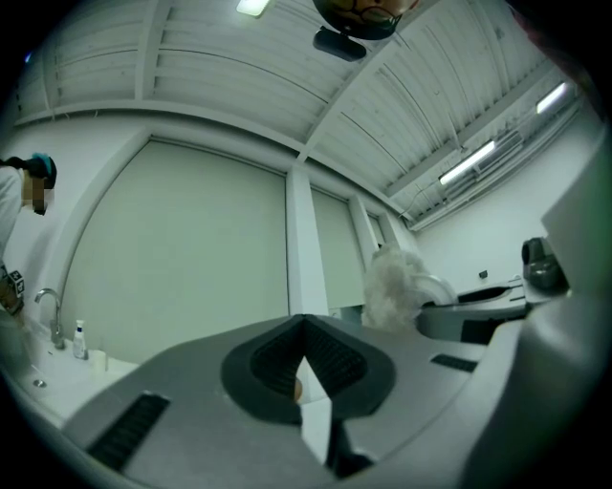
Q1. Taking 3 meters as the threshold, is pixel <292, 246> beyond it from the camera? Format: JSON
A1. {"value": false}

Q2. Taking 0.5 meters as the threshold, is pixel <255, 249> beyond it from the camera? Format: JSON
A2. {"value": true}

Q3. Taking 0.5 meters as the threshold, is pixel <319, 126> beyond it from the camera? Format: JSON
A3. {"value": true}

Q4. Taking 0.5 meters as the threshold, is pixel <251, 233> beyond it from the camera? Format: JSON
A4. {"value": true}

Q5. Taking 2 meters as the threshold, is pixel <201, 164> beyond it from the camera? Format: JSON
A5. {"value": false}

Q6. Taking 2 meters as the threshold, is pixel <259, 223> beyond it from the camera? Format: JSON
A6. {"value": false}

